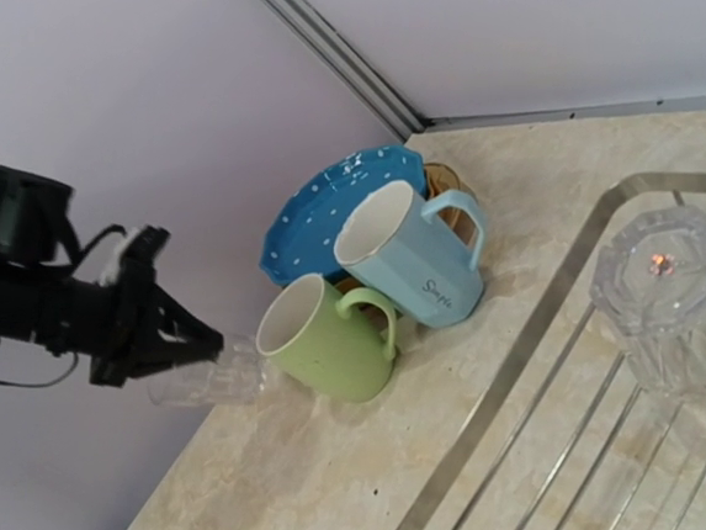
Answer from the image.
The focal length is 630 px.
Of the pair pixel <265, 64> and pixel <572, 388>, the one farther out is pixel <265, 64>.
Of the pair pixel <348, 126> and pixel <652, 215>, the one farther out is pixel <348, 126>.
Of the pair pixel <449, 436> and pixel <325, 162>, the one farther out is pixel <325, 162>.
The camera sees pixel <392, 190> at a depth of 50.6 cm.
As the crow flies, pixel <325, 162> to pixel <265, 64> is 15.2 cm.
In the real scene, pixel <449, 436> and pixel <572, 388> are separated by 10.0 cm, point to point.
